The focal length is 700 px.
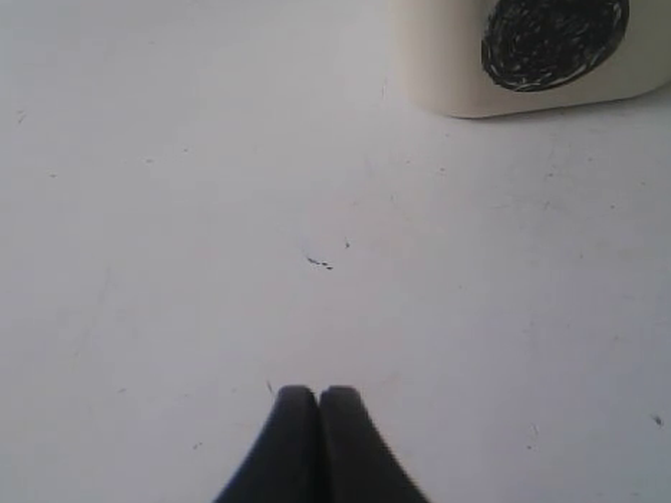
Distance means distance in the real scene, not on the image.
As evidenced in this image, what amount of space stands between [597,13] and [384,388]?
0.20 metres

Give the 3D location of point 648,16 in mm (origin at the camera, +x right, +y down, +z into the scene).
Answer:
(143, -107, 332)

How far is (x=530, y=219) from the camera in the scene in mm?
323

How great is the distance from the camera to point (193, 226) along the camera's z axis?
0.35 m

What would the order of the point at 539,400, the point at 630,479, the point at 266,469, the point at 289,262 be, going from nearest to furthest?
1. the point at 266,469
2. the point at 630,479
3. the point at 539,400
4. the point at 289,262

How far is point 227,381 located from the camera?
279mm

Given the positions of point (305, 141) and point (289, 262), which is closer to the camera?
point (289, 262)

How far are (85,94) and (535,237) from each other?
30.3 centimetres

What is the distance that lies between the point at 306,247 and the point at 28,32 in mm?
346

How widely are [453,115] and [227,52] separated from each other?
0.17 m

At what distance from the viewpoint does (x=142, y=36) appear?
50.5cm

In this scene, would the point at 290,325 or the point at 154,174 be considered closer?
the point at 290,325

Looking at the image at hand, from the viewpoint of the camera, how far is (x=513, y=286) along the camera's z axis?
0.30 m

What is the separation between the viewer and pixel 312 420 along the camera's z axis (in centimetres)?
10.2

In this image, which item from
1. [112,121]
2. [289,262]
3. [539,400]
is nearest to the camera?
[539,400]

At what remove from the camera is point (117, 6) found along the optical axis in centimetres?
54.7

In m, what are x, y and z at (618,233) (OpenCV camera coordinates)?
(0.121, -0.008, 0.311)

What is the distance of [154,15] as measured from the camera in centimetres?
52.7

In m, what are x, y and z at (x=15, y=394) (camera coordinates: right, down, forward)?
(-0.131, 0.058, 0.287)

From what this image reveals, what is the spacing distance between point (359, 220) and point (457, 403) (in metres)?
0.11

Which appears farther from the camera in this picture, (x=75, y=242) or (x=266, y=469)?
(x=75, y=242)

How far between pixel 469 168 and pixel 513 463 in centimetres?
15.9

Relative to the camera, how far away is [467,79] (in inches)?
13.97
